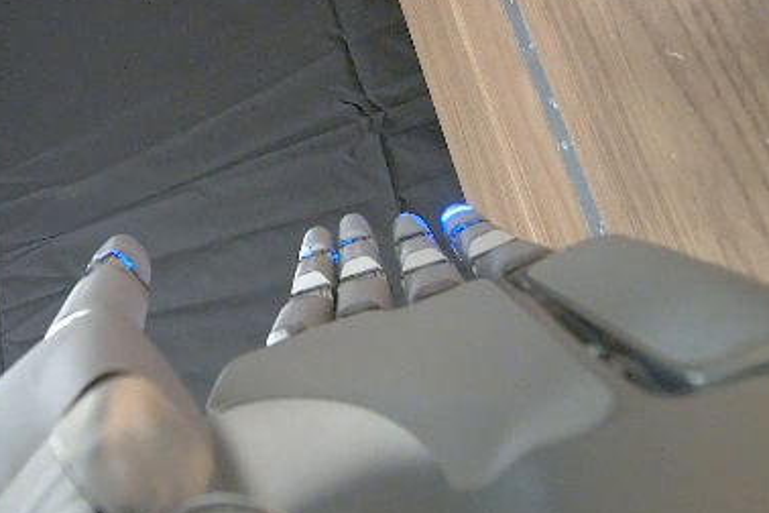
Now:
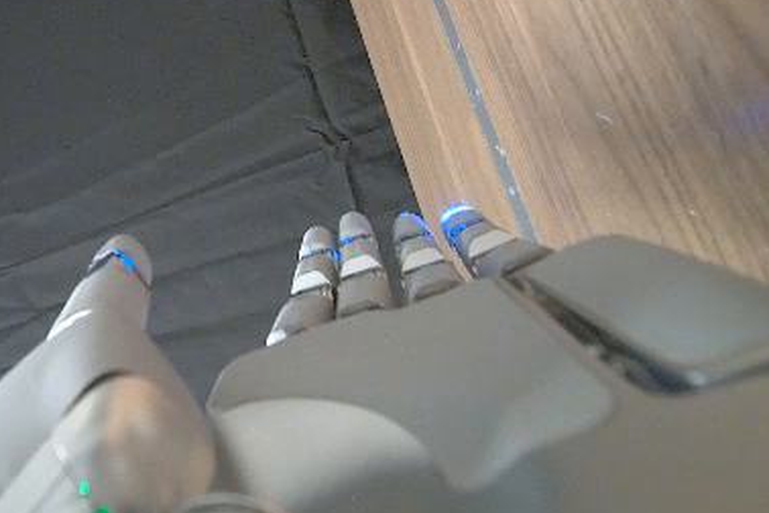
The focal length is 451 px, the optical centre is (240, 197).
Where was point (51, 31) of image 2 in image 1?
[85, 8]
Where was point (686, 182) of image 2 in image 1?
[765, 110]
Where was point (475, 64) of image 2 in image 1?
[529, 17]
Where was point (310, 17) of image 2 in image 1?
out of view
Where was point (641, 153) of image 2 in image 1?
[715, 87]
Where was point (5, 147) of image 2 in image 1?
[41, 123]
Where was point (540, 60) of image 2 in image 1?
[604, 3]
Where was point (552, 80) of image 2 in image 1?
[617, 23]
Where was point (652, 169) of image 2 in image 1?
[726, 103]
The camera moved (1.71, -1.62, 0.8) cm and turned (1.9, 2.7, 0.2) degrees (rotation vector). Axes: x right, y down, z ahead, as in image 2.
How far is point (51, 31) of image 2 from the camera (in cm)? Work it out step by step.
Same point in image 1: (85, 8)
Lens distortion: small, but non-square pixels can throw off triangulation
Depth: about 88.1 cm
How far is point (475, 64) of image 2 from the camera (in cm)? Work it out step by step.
Same point in image 1: (529, 17)
Lens distortion: small, but non-square pixels can throw off triangulation
Depth: about 26.8 cm
